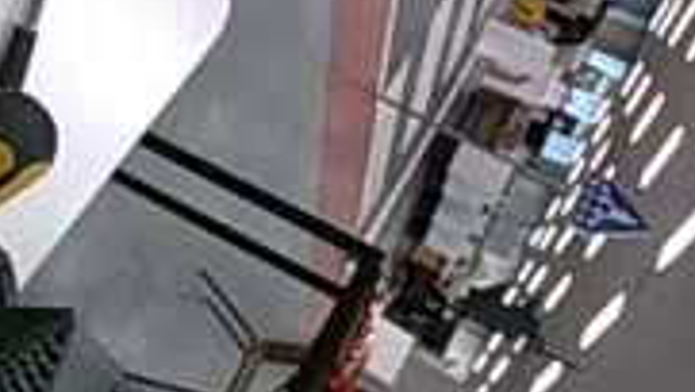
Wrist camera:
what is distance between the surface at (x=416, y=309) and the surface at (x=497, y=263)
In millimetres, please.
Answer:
about 1224 millimetres
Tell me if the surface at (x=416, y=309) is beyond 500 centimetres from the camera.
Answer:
yes
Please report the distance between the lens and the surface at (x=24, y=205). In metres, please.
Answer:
about 0.728 metres
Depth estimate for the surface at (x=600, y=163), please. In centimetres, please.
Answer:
about 1077.9 centimetres
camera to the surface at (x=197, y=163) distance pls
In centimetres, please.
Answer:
about 187.8 centimetres
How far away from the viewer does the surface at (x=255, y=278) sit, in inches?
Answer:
about 190.3 inches
